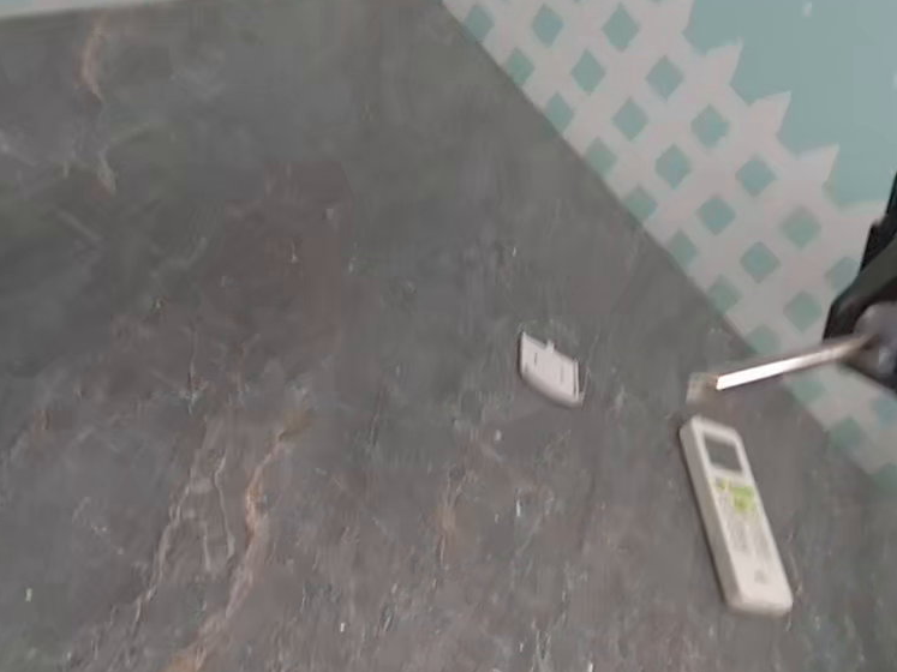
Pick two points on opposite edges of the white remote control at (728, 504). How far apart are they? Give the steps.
True size ≈ 14.4 cm
Opposite edges: (700, 417), (764, 613)
Apparent size = sqrt((764 - 700)^2 + (613 - 417)^2) = 206 px
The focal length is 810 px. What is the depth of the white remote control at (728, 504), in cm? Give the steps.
Distance = focal length * true size / apparent size = 810 * 14.4 / 206 = 56.6 cm
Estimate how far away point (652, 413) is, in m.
0.617
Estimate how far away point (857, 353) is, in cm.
20.4
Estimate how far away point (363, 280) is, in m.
0.516
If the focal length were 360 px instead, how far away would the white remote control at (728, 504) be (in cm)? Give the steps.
Distance = focal length * true size / apparent size = 360 * 14.4 / 206 = 25.2 cm
